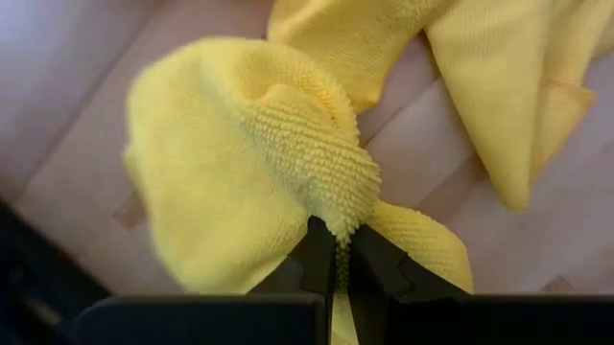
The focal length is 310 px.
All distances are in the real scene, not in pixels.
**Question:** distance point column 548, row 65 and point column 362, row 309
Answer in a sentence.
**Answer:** The distance is about 6 in.

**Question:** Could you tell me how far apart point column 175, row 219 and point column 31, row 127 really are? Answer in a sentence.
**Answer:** My estimate is 5 in.

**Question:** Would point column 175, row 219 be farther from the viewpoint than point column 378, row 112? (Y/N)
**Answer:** N.

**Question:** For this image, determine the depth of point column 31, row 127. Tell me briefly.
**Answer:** Somewhere near 8 in.

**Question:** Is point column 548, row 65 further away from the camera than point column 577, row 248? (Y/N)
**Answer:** N.

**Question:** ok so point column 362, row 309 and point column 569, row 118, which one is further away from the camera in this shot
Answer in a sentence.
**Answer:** It would be point column 569, row 118.

